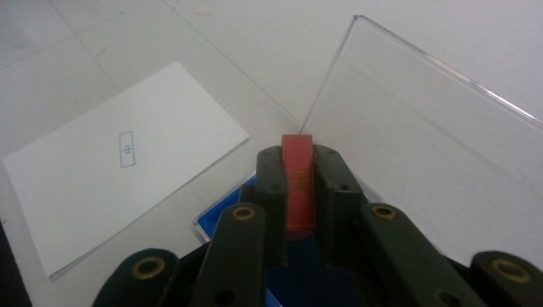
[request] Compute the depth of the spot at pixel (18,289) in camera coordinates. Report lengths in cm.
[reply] 16 centimeters
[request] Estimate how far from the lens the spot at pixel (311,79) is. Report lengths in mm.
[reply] 234 millimeters
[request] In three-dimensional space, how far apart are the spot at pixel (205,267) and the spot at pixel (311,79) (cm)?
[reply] 20 centimeters
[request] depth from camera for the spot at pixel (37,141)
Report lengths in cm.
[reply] 21 centimeters
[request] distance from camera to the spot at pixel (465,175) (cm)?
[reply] 19 centimeters
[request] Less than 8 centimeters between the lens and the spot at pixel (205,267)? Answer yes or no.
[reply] yes
